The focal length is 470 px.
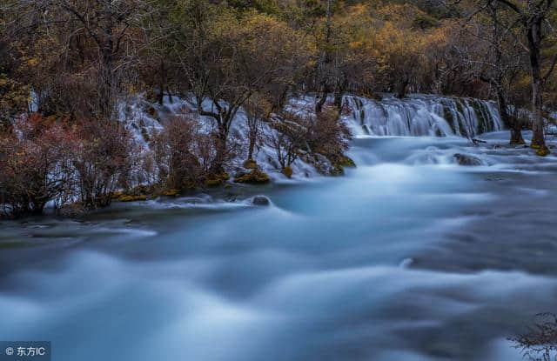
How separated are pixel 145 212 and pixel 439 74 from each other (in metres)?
33.3

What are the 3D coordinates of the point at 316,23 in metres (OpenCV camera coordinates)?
(2.23, -9.26, 27.39)

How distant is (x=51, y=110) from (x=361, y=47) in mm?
22930

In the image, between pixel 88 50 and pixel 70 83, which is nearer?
pixel 70 83

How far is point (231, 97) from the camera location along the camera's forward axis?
16594mm

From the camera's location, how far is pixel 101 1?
47.4 feet

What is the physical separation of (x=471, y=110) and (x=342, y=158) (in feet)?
52.8

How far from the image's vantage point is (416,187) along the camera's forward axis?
635 inches

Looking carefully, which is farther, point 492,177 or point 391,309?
point 492,177

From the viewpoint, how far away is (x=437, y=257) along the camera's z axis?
334 inches

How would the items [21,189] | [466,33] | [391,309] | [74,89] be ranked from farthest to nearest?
[466,33] → [74,89] → [21,189] → [391,309]

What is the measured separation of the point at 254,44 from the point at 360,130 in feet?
40.9

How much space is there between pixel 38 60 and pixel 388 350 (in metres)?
14.4

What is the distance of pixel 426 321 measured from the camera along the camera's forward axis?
19.6ft

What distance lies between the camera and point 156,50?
17969 mm

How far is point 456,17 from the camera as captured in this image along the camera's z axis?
26.1m

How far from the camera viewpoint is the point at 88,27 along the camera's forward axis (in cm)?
1394

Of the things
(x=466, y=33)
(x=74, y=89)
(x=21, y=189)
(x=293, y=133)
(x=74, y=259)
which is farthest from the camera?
(x=466, y=33)

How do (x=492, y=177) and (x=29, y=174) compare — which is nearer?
(x=29, y=174)

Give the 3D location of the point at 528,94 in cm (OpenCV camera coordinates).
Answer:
(1453, -500, 2705)

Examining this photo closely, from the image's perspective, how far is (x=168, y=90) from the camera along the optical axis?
19969 mm

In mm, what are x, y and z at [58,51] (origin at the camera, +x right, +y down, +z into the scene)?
(-7193, -4216, 15250)

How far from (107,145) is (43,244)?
3291mm
